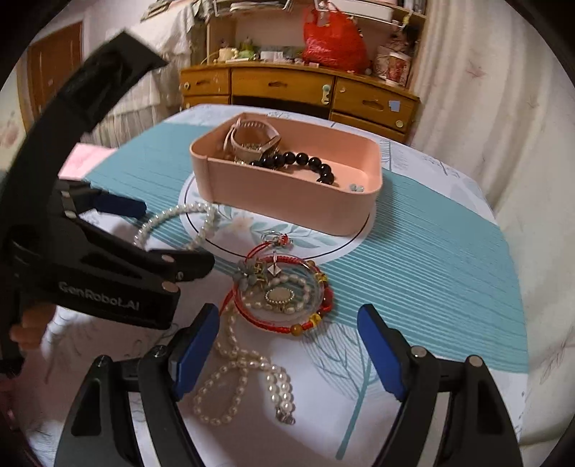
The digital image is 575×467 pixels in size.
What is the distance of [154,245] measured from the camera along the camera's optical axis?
0.16 m

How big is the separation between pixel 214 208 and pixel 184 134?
22.4 cm

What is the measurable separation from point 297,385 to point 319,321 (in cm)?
4.1

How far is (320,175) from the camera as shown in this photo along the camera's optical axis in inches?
9.12

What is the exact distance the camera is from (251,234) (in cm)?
17.9

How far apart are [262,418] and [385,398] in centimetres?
7.5

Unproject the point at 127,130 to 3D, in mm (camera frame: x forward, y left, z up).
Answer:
(1074, 1132, 817)

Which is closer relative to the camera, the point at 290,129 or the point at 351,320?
the point at 351,320

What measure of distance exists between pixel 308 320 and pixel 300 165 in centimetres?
17.6

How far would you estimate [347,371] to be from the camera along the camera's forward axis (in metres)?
0.12

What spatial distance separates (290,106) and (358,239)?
3.011 ft

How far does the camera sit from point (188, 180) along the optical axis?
22.1 cm

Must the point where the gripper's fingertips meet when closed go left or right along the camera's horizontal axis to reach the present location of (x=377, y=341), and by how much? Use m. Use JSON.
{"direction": "right", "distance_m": 0.039}

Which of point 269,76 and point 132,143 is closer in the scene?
point 132,143

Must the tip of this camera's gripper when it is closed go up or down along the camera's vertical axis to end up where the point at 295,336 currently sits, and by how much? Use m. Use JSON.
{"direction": "down", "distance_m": 0.019}

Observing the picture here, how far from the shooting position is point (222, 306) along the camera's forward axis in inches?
5.36

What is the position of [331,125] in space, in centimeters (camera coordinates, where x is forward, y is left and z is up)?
(36.2, -8.1, 22.9)

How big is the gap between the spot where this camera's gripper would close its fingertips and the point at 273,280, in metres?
0.03

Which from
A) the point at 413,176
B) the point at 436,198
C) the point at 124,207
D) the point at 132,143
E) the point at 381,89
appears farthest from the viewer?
the point at 381,89

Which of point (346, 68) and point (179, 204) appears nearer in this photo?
point (179, 204)

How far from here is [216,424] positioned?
88 millimetres

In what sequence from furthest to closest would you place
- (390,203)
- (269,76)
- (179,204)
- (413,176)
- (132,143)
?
1. (269,76)
2. (132,143)
3. (413,176)
4. (390,203)
5. (179,204)

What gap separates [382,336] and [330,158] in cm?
23.3

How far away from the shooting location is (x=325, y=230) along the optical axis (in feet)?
0.60

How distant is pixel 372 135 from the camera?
0.36m

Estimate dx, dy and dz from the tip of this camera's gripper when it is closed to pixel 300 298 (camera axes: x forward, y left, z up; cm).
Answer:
(1.6, -0.7, 0.2)

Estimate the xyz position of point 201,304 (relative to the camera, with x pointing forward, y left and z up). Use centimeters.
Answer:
(13.6, 5.8, -3.9)
